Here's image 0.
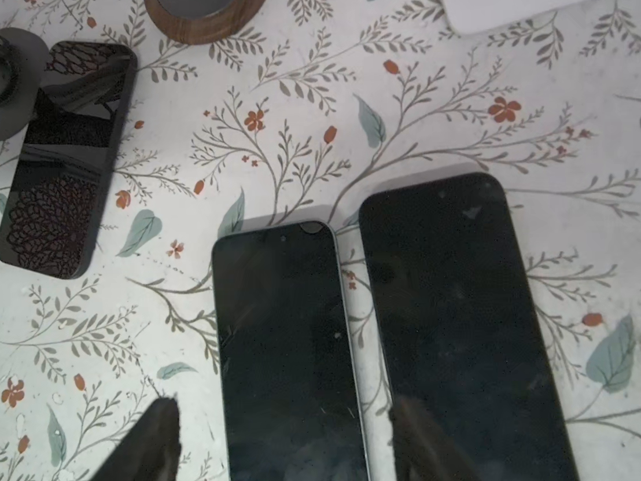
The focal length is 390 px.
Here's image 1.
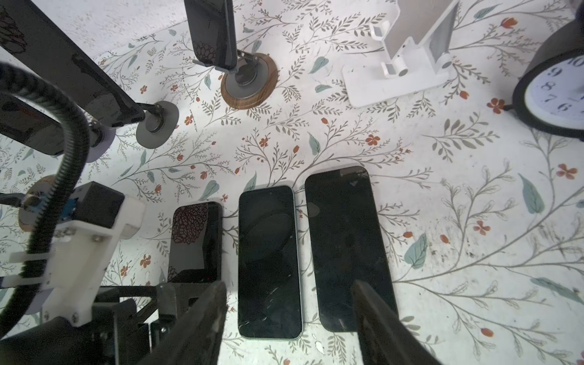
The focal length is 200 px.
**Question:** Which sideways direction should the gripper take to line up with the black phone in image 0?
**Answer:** left

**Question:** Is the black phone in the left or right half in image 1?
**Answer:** left

